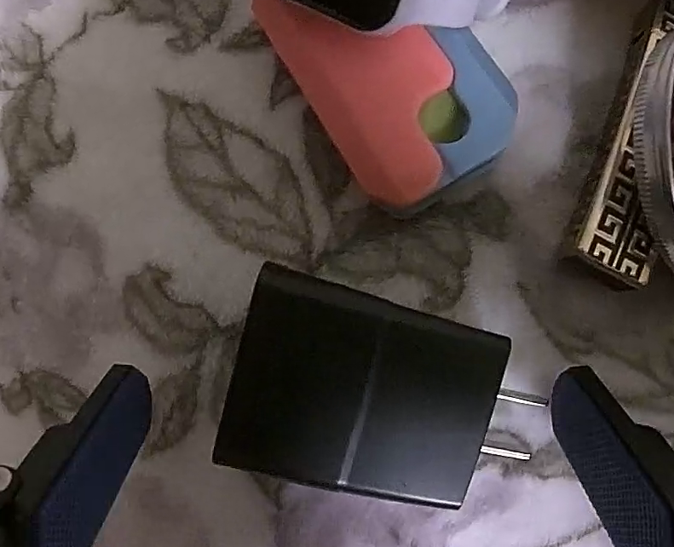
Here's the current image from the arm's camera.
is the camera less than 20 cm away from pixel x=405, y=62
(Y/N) Y
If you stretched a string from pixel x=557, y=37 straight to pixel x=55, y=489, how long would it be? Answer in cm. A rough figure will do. 15
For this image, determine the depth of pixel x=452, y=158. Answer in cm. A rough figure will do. 10
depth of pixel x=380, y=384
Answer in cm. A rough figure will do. 10
